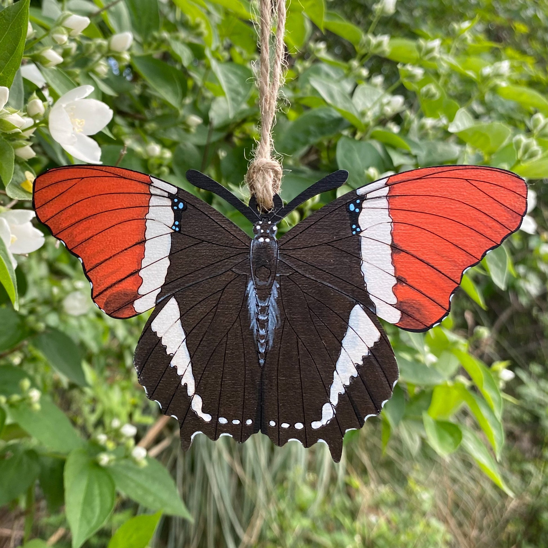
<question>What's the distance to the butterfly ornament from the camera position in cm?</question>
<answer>17.3</answer>
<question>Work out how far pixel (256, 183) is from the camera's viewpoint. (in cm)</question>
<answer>16.3</answer>
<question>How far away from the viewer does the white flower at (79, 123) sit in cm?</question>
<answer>18.4</answer>
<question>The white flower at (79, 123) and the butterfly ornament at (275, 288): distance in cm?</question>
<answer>6.7</answer>
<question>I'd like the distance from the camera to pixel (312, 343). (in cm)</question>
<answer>17.8</answer>
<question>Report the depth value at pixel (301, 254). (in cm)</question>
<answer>17.4</answer>
